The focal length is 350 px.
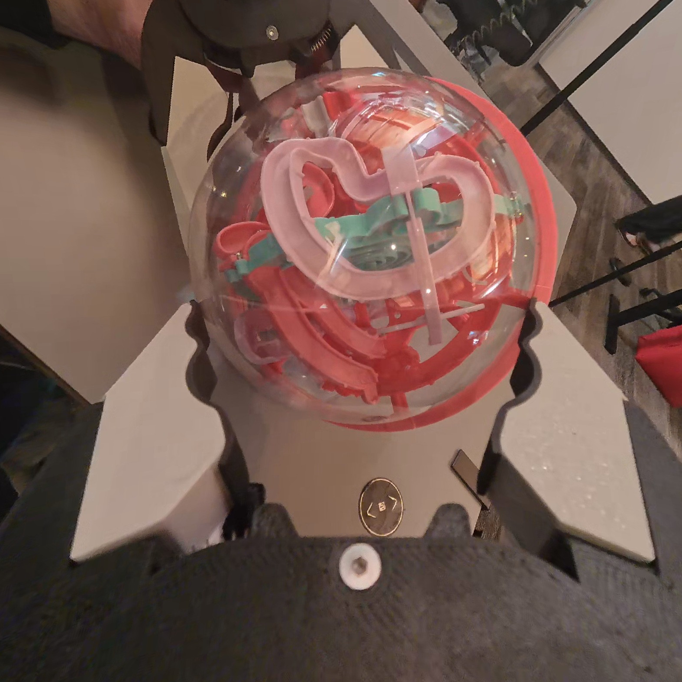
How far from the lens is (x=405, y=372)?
12.8 cm

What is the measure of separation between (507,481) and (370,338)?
67mm

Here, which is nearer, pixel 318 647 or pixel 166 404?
pixel 318 647

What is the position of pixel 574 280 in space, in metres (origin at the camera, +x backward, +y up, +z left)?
(-2.104, 0.390, -1.498)

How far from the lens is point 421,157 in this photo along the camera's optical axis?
12.1cm

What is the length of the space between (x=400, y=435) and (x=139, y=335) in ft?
0.600

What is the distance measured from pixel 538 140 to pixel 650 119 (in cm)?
163.0

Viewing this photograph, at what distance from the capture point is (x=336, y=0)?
0.173 metres

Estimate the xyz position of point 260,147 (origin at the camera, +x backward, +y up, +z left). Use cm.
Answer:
(-13.0, 7.3, 2.9)

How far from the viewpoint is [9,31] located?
23.0 centimetres

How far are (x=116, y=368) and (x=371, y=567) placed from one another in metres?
0.188

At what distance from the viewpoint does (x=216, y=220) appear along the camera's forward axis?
134 mm

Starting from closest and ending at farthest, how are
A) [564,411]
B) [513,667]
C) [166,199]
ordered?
1. [513,667]
2. [564,411]
3. [166,199]

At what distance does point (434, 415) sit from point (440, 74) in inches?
24.59

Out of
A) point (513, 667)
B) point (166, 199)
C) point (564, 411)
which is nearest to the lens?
point (513, 667)

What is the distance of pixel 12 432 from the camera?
1.608 ft

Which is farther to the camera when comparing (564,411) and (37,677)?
(564,411)

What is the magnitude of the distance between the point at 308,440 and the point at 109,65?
303mm

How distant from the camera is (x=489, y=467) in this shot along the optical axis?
74 mm

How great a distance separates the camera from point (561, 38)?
3.177 metres

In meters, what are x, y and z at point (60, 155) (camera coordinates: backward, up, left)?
(-0.219, 0.113, 0.168)

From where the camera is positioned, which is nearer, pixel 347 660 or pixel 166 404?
pixel 347 660

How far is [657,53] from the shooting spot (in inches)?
113.82
